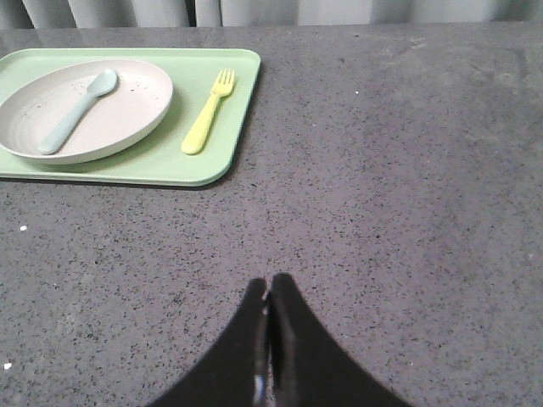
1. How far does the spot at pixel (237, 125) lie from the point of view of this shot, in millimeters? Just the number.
460
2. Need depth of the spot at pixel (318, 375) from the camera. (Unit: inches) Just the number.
2.7
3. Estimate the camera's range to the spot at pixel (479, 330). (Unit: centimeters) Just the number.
28.3
